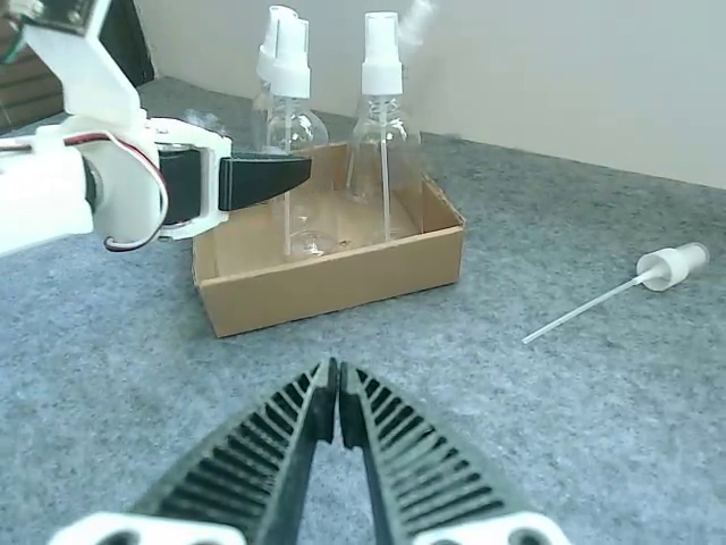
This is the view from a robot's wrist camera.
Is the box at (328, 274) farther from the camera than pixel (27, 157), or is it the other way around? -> The box at (328, 274)
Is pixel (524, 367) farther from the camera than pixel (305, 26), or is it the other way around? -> Pixel (305, 26)
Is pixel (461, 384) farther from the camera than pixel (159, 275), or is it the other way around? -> Pixel (159, 275)
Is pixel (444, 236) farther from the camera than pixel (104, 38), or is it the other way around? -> Pixel (104, 38)
